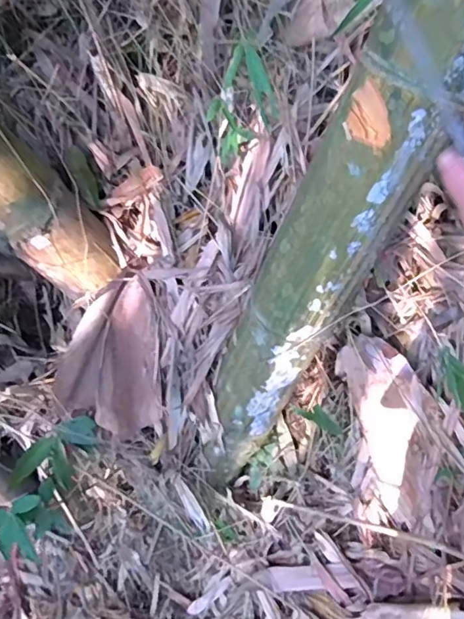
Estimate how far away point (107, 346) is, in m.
0.915
